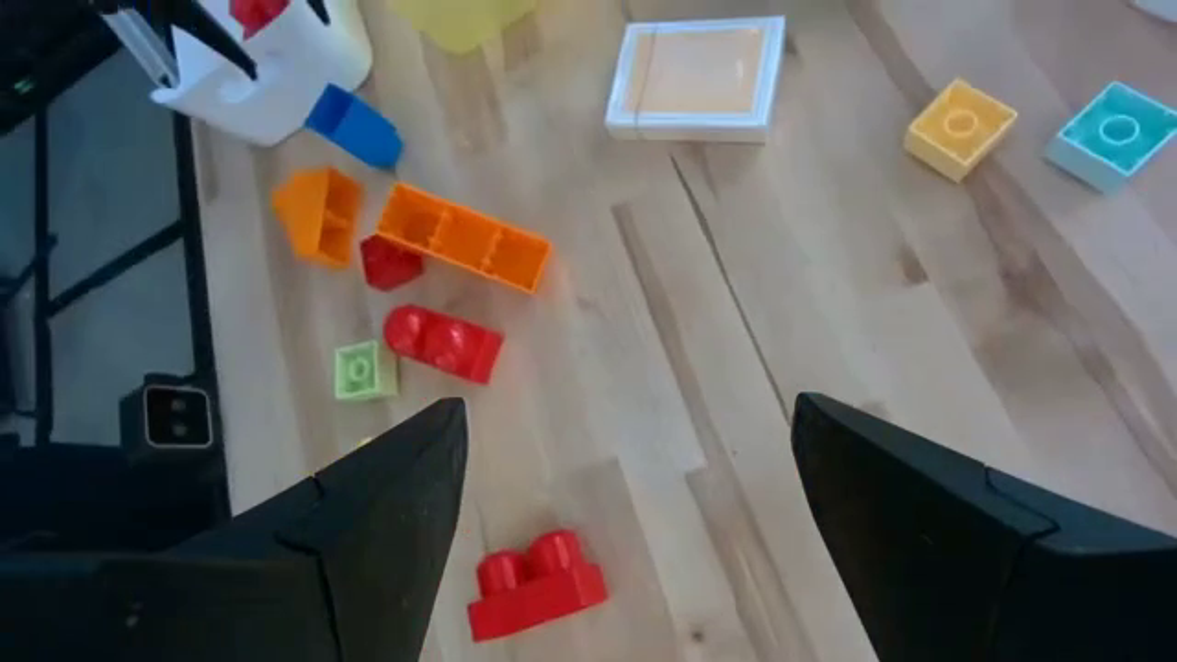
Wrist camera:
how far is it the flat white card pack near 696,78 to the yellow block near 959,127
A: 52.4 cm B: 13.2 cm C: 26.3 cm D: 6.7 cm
B

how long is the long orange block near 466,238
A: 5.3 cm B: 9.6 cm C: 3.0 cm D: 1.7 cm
B

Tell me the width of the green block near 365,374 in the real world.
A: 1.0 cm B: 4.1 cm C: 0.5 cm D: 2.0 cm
B

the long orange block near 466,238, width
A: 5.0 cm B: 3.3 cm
B

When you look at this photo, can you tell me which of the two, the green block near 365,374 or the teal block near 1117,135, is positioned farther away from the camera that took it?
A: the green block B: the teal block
A

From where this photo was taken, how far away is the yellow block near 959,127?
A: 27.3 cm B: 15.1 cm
A

